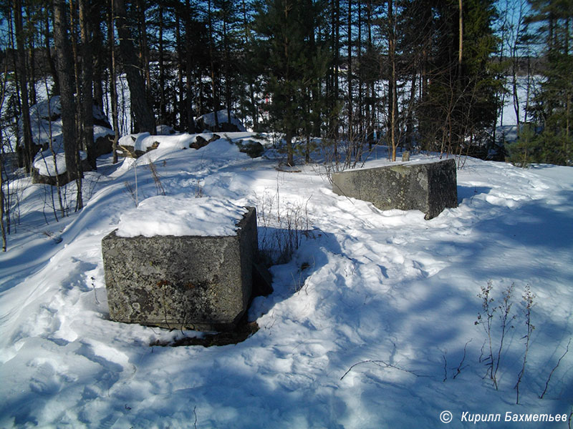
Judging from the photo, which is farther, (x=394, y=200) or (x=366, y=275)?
(x=394, y=200)

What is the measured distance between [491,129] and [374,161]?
559 inches

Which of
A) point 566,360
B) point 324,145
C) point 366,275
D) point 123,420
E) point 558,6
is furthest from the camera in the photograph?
point 558,6

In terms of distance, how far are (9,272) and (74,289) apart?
1978 millimetres

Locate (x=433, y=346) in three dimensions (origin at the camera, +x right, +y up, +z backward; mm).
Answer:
(917, -823, -2254)

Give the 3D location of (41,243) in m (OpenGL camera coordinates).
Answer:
(-3.49, -0.41, -5.15)

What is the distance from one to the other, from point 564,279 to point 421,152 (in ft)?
31.6

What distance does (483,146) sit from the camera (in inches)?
655

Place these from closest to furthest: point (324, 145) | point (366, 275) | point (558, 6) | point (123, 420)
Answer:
point (123, 420), point (366, 275), point (324, 145), point (558, 6)

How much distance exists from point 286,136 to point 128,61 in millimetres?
6835

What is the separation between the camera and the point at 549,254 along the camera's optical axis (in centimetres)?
335

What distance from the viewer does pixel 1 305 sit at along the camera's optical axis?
3262mm

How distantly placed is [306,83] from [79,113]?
4.83m

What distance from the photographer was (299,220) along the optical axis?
4828 mm

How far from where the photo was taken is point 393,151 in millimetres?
9008

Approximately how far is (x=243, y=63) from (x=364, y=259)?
6.76m

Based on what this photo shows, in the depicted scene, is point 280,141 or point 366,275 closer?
point 366,275

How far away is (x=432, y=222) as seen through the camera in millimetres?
4723

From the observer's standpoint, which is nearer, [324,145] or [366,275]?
[366,275]

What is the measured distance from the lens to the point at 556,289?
8.90ft

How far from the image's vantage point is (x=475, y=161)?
399 inches

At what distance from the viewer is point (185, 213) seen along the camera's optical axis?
281 centimetres

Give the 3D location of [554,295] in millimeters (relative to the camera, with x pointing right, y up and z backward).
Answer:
(1955, -592, -2637)
